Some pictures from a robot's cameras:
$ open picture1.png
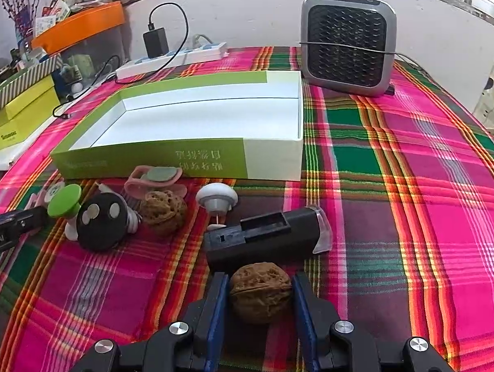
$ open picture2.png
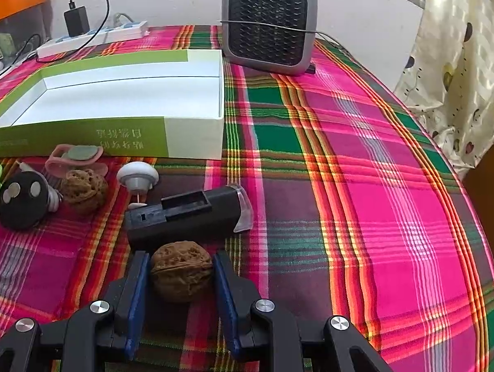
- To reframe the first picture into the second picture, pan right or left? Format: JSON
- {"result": "right"}
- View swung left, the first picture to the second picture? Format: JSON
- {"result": "no"}
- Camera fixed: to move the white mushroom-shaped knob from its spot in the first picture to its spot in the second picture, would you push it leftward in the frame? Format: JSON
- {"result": "yes"}
